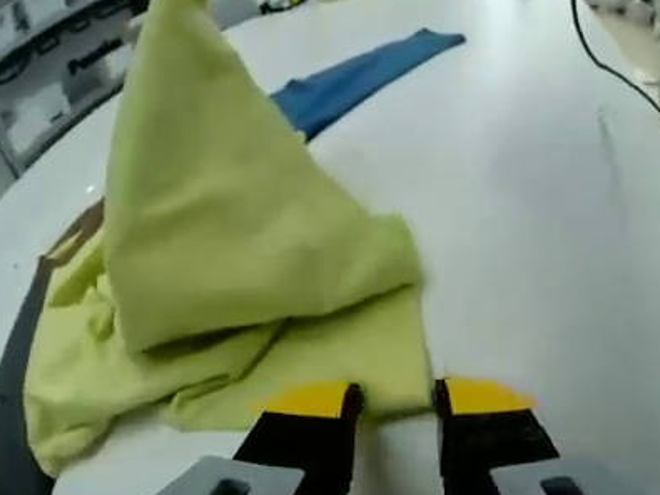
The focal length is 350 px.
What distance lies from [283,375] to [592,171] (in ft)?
0.675

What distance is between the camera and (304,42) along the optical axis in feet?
1.830

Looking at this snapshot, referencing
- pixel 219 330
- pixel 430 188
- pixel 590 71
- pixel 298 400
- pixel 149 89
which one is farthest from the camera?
pixel 590 71

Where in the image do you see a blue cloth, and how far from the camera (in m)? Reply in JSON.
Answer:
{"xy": [358, 86], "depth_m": 0.327}

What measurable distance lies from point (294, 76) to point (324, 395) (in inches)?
16.18

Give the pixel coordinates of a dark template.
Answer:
(4, 403)

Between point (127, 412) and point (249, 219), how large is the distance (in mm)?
119

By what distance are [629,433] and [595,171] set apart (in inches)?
6.23

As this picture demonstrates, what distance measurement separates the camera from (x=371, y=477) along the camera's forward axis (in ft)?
0.344

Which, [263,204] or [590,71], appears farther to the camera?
[590,71]

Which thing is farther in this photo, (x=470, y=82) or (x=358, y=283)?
(x=470, y=82)

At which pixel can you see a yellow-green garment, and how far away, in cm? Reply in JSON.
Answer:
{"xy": [241, 219], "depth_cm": 14.2}

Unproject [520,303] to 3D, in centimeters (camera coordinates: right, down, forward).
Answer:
(7.9, 2.5, 13.3)

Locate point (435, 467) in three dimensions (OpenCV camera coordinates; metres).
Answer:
(0.032, 0.076, 0.101)

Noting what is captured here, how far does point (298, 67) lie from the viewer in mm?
443

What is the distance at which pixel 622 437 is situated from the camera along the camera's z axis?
0.080 metres

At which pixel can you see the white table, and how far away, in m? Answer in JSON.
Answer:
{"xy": [558, 219], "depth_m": 0.154}

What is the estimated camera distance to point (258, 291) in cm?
13.7

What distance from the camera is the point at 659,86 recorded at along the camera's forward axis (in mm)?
1502

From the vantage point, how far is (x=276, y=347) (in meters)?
0.152

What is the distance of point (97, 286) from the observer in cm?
20.5
